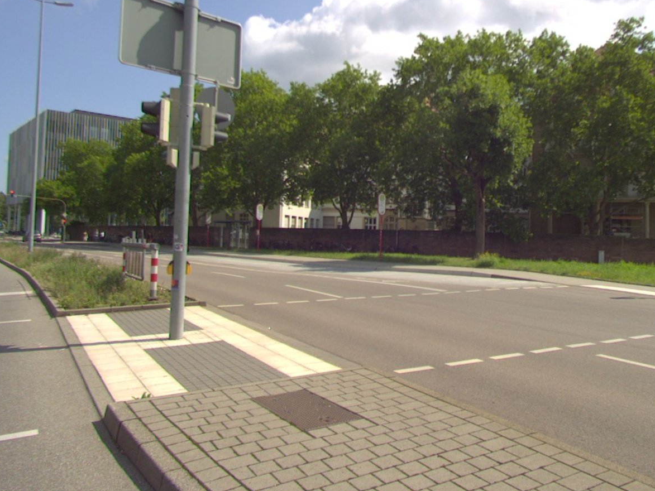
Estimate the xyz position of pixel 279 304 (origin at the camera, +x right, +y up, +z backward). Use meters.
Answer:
(-0.97, -1.19, -11.86)

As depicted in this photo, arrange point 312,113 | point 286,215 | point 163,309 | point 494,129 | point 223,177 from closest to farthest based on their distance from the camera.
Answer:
point 163,309 < point 494,129 < point 312,113 < point 223,177 < point 286,215

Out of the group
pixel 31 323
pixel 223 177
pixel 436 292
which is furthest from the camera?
pixel 223 177

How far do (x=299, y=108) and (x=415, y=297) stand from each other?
3754 centimetres

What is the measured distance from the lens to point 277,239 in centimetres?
5731

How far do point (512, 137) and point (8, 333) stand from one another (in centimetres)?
2385

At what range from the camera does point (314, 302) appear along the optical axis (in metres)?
12.4

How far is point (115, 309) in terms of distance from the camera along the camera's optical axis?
10340mm

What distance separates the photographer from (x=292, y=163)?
4981 centimetres

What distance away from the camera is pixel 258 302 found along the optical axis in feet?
40.1

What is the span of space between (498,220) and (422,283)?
29.9m

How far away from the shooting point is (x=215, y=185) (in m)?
52.0

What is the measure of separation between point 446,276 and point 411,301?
913 centimetres

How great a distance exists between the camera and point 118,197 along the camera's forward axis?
64.4m

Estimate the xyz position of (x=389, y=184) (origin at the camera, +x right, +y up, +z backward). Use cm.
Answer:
(523, 495, -4599)

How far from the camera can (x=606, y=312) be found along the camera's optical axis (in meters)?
10.5

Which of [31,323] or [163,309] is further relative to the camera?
[163,309]

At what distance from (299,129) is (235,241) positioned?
57.4ft

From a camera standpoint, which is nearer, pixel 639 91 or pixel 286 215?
pixel 639 91

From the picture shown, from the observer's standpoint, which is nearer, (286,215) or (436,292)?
(436,292)

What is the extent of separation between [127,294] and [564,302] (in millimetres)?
9465

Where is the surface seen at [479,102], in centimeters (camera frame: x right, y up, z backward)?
(748, 682, -2636)

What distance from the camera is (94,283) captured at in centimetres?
1411
